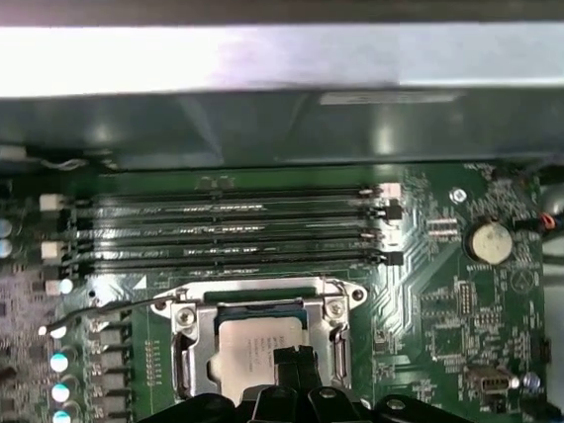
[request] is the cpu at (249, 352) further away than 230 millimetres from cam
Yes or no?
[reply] no
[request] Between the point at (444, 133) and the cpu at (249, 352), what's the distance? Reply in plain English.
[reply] approx 123 millimetres
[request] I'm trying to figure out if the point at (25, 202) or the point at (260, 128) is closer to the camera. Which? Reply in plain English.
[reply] The point at (260, 128), by the look of it.
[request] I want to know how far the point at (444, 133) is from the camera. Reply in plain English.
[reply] About 133 millimetres.
